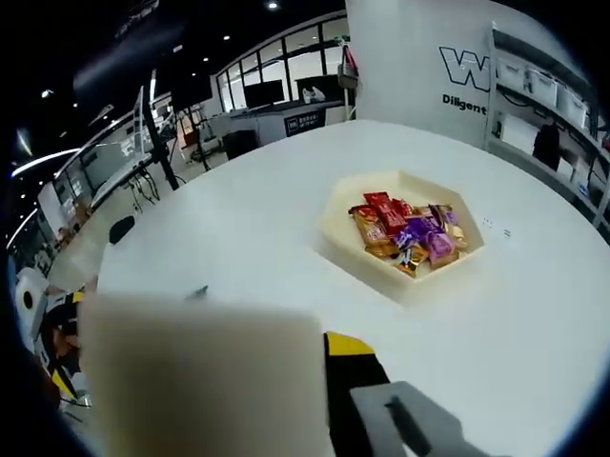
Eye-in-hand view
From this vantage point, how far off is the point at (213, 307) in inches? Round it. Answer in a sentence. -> I'd say 7 inches.
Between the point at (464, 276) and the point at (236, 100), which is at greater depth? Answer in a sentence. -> The point at (236, 100) is the more distant one.
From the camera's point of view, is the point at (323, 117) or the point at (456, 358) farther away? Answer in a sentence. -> The point at (323, 117) lies farther out.
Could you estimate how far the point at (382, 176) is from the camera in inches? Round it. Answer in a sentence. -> That's 12 inches.
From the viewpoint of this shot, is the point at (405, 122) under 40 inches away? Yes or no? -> no
